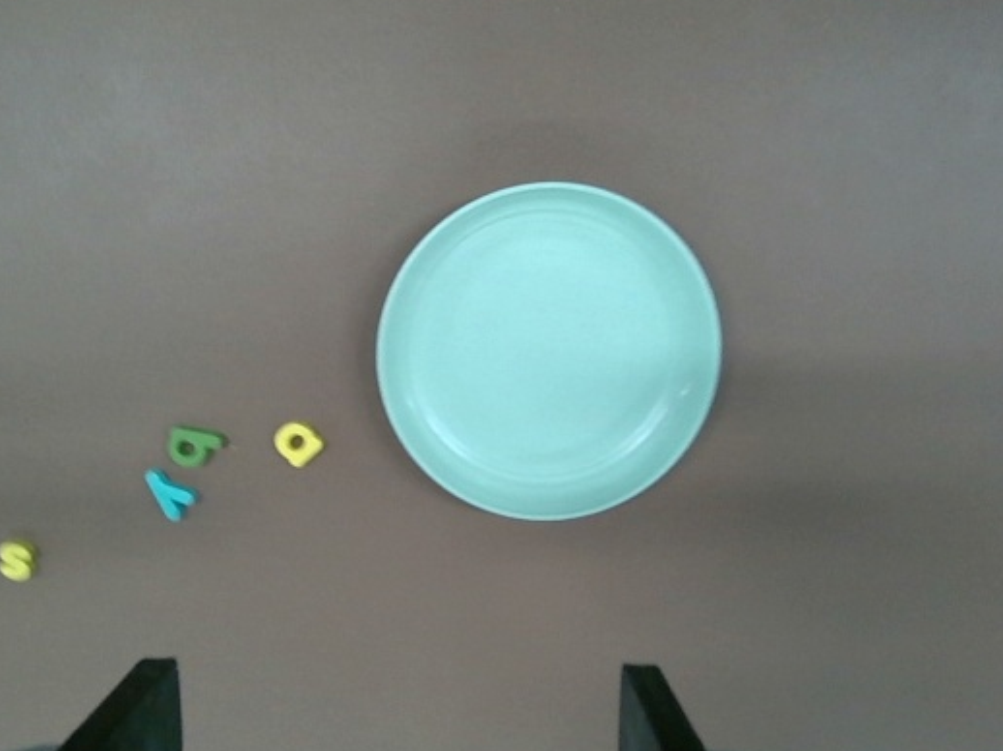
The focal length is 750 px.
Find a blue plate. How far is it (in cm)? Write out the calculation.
Pixel: (552, 335)
Edges: (378, 351), (719, 351)
Span in the image = 719 - 378 = 341 px
Actual span: about 19.7 cm
Depth = focal length * actual span / span in the image = 750 * 19.7 / 341 = 43.3 cm
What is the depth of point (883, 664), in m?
0.499
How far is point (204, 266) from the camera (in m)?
0.452
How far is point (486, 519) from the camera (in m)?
0.485
